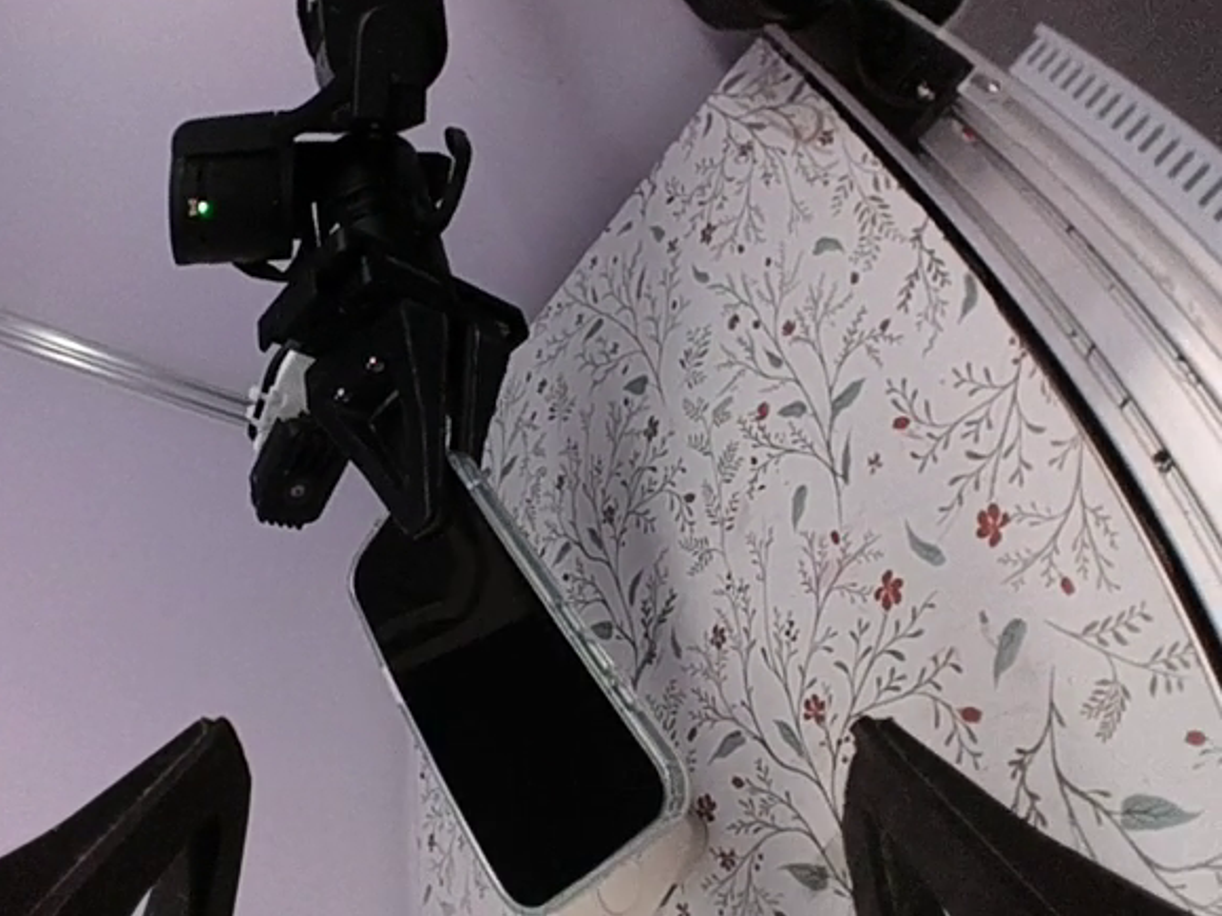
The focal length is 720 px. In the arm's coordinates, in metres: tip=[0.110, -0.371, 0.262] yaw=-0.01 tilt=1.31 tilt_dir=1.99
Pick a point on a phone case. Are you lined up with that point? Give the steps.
Phone case: at (642, 874)
Going straight down, the gripper lands at: (1089, 742)
Offset right in the image ≈ -0.273 m
Offset up in the image ≈ -0.026 m
Image right, in the arm's axes = (cos(yaw), sin(yaw)) = (cos(-0.01), sin(-0.01)) = (1.000, -0.010)
Image up, in the arm's axes = (-sin(yaw), cos(yaw)) = (0.010, 1.000)
Move = offset right × image right + offset up × image up = -0.273 × (1.000, -0.010) + (-0.026) × (0.010, 1.000) = (-0.273, -0.023) m
Goal = tip + move = (0.110, -0.371) + (-0.273, -0.023) = (-0.163, -0.394) m
Distance to move = √((-0.273)² + (-0.023)²) = 0.274 m
Lined up (within 0.02 m)? 0.274 ≥ 0.02, so no
